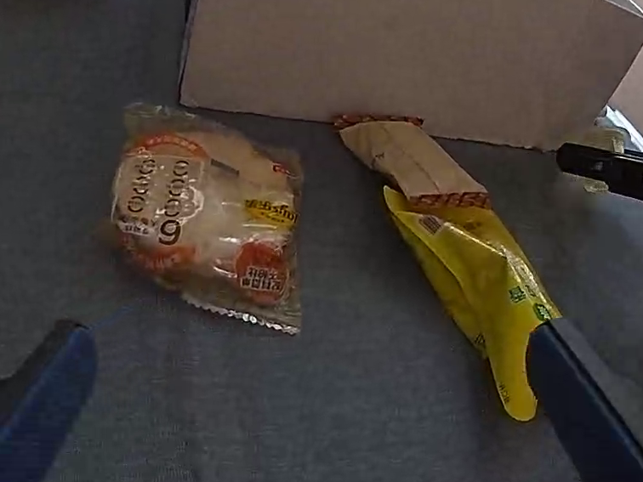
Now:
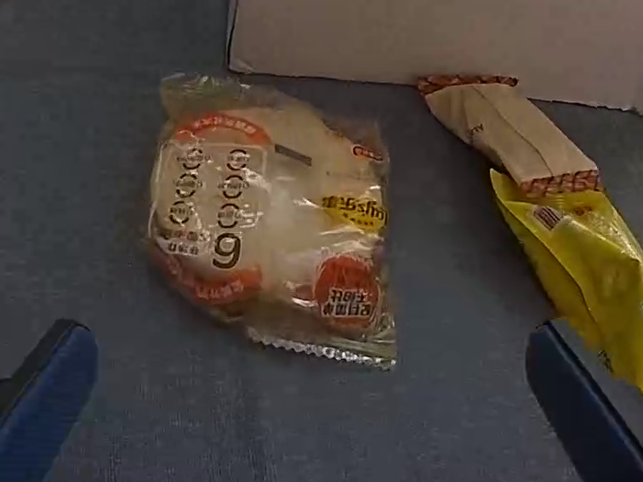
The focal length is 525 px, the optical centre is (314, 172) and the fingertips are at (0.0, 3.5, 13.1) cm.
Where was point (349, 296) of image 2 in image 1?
[262, 273]
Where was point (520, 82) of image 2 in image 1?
[425, 122]
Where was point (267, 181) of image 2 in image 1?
[203, 185]
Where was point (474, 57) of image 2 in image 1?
[386, 100]
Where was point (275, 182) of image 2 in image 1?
[210, 186]
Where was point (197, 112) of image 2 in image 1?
[152, 133]
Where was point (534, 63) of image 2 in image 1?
[442, 106]
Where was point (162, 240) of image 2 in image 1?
[121, 223]
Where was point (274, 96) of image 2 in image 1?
[213, 125]
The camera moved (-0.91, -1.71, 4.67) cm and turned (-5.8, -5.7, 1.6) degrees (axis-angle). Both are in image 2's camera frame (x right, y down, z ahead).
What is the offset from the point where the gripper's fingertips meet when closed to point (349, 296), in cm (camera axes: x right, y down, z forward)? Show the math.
Same point in image 1: (262, 273)
Lens distortion: small
Without the rotation = (262, 273) rotated by (5.8, 5.7, -1.6) degrees = (317, 219)
Shift in y = 219 - 296 = -77 px
Pixels from centre = 219 - 172 = 47 px
Depth = (focal length · move down - pixels from centre · move ahead) / shift = (525 · (-1.71) - 47 · 4.67) / (-77) = (-897.75 - 219.49) / (-77) = -1117.24 / (-77) = 14.5 cm
Right of the camera = (x - centre x) · depth / focal length = (349 - 314) · 14.5 / 525 = 1.0 cm
Down from the camera = (y - centre y) · depth / focal length = (296 - 172) · 14.5 / 525 = 3.4 cm
From the fingertips = (right, down, depth) - fingertips = (1.0, 3.4, 14.5) - (0.0, 3.5, 13.1) = (1.0, -0.1, 1.4) cm
Would closing now pinch that exact spot? maybe
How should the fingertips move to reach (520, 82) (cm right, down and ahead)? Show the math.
Same point in image 1: (425, 122)
Lens distortion: too large to triangulate
Depth by eye ≈ 24.7 cm
Right of the camera ≈ 10.3 cm
Down from the camera ≈ -4.5 cm
From the fingertips = (right, down, depth) - fingertips = (10.3, -4.5, 24.7) - (0.0, 3.5, 13.1) = (10.3, -8.0, 11.6) cm
Would closing now pinch that exact spot? no
